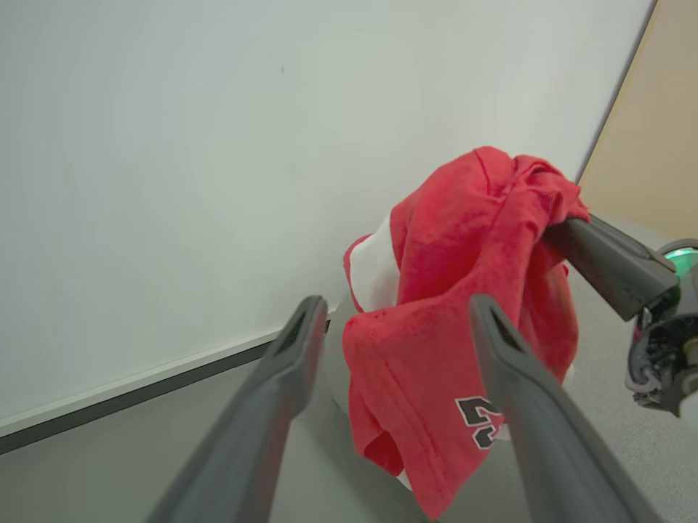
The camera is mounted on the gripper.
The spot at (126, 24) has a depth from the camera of 18.2 in.
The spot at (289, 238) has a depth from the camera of 29.5 in.
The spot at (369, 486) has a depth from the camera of 24.4 in.
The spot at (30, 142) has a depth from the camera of 18.1 in.
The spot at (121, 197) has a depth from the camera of 21.4 in.
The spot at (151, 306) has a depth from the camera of 25.2 in.
